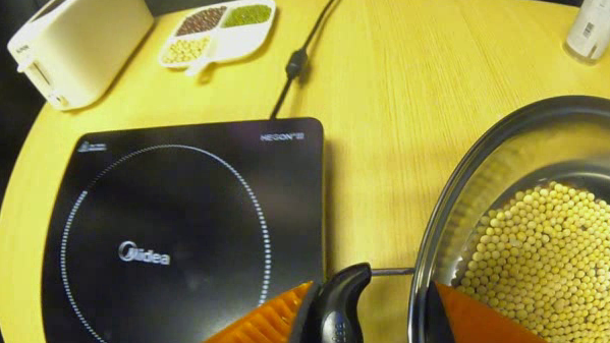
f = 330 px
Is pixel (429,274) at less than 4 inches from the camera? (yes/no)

No

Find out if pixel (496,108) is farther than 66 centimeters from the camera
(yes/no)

No

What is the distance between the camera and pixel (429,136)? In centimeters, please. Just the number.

27.0

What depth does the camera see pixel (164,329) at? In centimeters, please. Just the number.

17.9

